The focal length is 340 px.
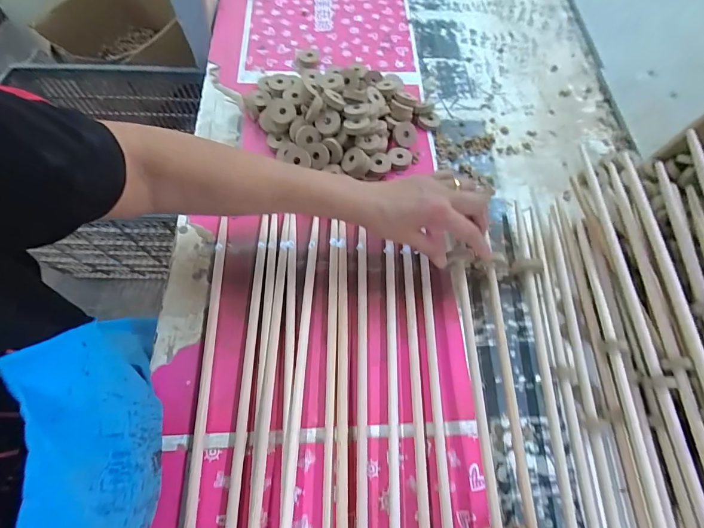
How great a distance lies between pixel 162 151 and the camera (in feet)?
1.016

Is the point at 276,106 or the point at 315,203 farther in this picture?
the point at 276,106

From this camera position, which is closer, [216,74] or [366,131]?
[366,131]

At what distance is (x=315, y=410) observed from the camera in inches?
14.29

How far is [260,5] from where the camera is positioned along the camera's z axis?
632mm

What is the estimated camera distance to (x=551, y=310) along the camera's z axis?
416 mm

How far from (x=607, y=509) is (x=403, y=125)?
503 millimetres

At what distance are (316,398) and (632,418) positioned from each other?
0.329 m

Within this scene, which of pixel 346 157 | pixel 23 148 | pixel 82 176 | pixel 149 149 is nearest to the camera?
pixel 23 148

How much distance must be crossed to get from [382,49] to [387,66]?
0.045 m

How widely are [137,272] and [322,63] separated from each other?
864 mm

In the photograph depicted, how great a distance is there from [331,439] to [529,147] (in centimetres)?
49.0

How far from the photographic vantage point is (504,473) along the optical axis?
34.4 cm

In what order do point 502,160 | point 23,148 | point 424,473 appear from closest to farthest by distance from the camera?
point 23,148 < point 424,473 < point 502,160

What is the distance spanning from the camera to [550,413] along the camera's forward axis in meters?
0.368

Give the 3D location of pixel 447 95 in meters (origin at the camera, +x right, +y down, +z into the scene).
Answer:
(0.155, -0.274, 0.553)

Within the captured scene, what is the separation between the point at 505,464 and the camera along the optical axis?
0.347 m

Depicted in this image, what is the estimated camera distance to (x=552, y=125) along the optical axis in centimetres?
53.4

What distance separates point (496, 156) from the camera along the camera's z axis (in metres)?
0.507

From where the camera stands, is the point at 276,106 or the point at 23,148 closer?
the point at 23,148

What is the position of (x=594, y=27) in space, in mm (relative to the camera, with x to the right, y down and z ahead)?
(437, -426, 612)

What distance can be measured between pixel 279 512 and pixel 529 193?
49.4 cm

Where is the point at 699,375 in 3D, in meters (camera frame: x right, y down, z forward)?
(0.330, 0.107, 0.323)
